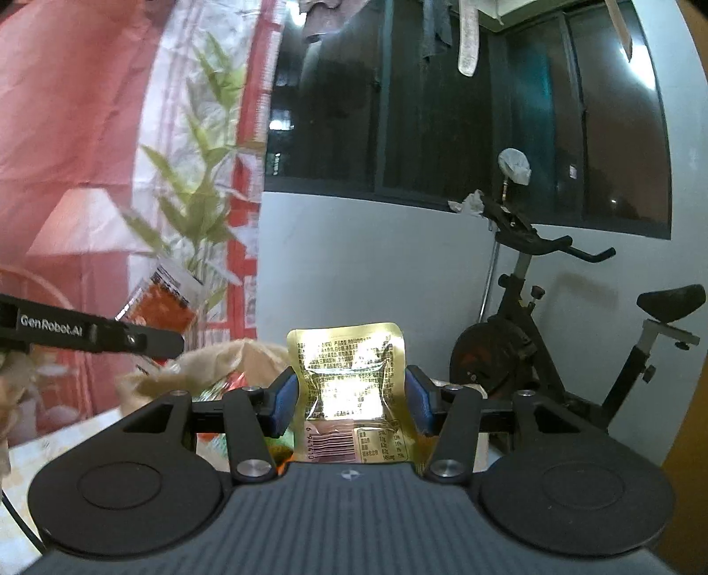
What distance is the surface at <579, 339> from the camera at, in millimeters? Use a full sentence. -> From the viewpoint of this photo, the surface at <579, 339> is 1079 millimeters away.
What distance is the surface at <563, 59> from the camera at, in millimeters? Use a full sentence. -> From the viewpoint of this photo, the surface at <563, 59> is 1122 millimeters away.
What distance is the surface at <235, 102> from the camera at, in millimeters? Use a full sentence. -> From the viewpoint of this photo, the surface at <235, 102> is 684 millimeters away.
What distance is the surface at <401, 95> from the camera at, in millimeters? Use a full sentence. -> From the viewpoint of this photo, the surface at <401, 95> is 1374 millimeters away.
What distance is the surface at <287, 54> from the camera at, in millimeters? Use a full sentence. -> From the viewpoint of this photo, the surface at <287, 54> is 1163 millimeters away.
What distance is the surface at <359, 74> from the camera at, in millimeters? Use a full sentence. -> From the viewpoint of this photo, the surface at <359, 74> is 1285 millimeters away.
